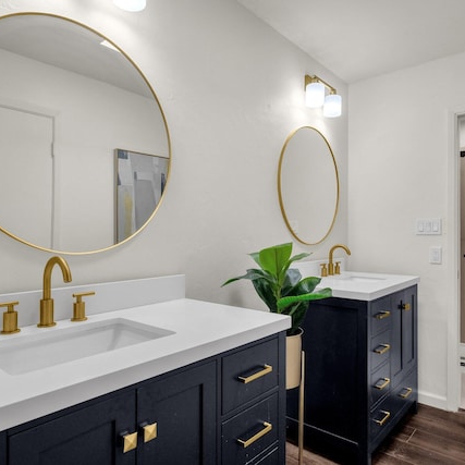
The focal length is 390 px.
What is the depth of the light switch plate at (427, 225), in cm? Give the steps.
Edge pixels: (415, 227), (441, 226)
Actual span ≈ 18.2 cm
Span in the image = √((441 - 415)² + (227 - 226)²) = 26 px
Distance from the camera = focal length · actual span / span in the image = 390 · 18.2 / 26 = 273.0 cm
